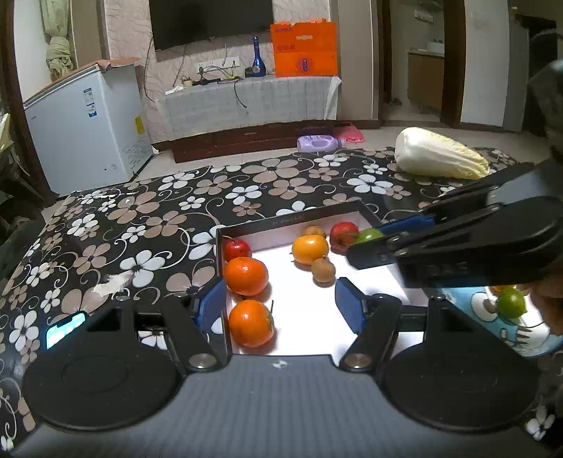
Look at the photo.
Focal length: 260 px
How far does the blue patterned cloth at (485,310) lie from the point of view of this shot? 0.195 metres
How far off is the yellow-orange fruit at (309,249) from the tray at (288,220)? 0.049 metres
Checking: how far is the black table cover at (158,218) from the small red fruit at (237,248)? 0.190 metres
